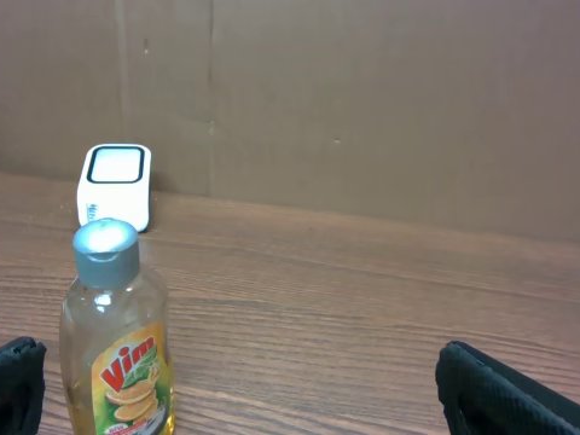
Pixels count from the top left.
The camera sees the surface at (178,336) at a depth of 34.9 cm.
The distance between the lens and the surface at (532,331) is 42.0 cm.
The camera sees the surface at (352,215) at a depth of 63.6 cm.
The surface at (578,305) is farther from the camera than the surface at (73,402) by 26.6 cm.
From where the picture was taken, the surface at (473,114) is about 55.9 cm away.
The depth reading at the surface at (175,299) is 39.7 cm.
